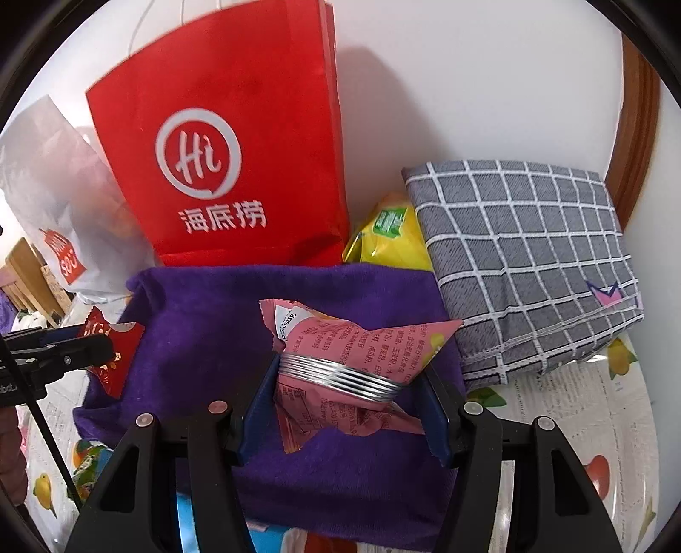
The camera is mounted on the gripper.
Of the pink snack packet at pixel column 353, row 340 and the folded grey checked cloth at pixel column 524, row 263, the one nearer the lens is the pink snack packet.
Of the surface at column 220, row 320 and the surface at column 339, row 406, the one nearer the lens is the surface at column 339, row 406.
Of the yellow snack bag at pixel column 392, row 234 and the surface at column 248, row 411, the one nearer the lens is the surface at column 248, row 411.
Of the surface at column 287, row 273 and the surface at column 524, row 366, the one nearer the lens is the surface at column 524, row 366.
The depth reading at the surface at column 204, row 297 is 26 cm.
